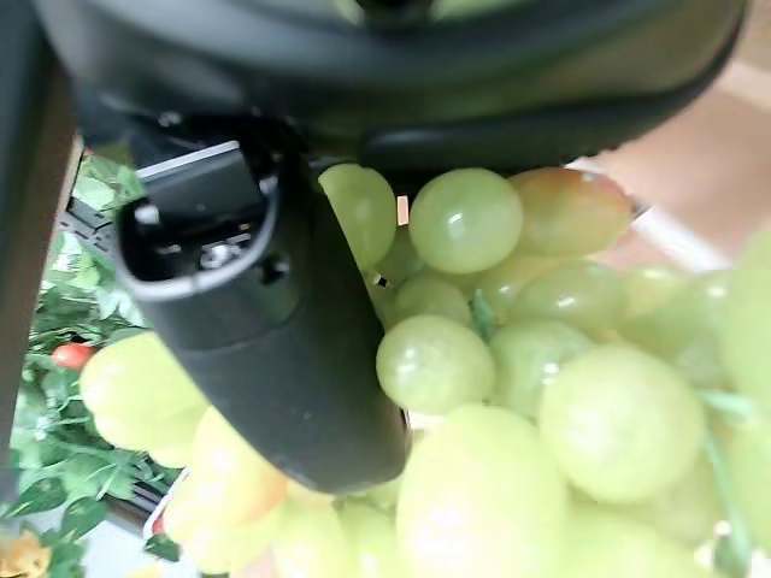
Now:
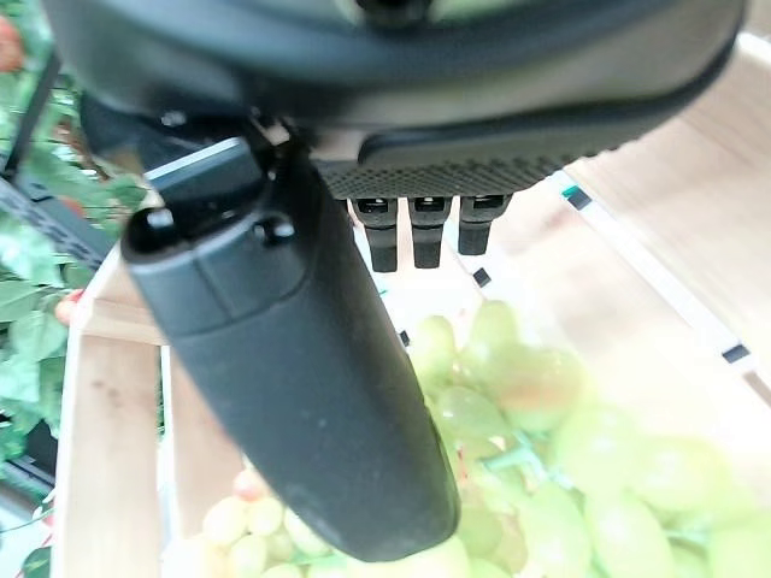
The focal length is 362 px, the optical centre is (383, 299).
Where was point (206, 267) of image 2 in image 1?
moved
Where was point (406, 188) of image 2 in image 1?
on the gripper
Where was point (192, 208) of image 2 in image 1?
on the gripper
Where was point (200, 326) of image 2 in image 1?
on the gripper
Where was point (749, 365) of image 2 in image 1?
out of view
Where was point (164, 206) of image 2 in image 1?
on the gripper
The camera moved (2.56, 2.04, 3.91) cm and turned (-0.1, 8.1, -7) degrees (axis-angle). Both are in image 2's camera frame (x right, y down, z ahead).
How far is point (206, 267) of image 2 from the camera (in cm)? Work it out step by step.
Match in image 1: it moved, so can't triangulate
Estimated depth ≈ 5.1 cm
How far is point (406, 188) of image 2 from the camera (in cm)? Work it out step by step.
Match in image 1: it moves with the camera, so can't triangulate
Estimated depth ≈ 8.2 cm
